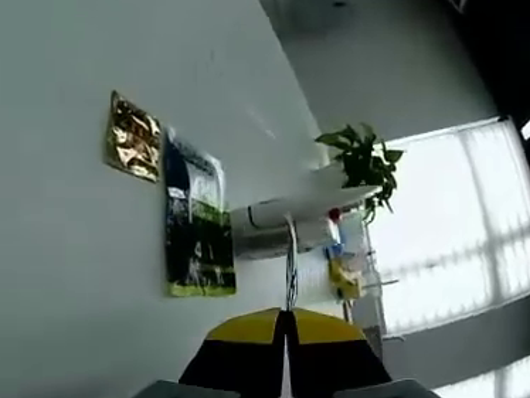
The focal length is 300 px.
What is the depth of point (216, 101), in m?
0.398
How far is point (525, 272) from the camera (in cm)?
200.6
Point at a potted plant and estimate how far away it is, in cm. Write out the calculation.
Pixel: (364, 159)
Edge pixels: (348, 127), (390, 197)
Size in pixels = √((390 - 348)² + (197 - 127)²) = 82 px
Physical size ≈ 34.5 cm
Depth = focal length · physical size / size in pixels = 300 · 34.5 / 82 = 126.2 cm
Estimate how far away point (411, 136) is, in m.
2.562
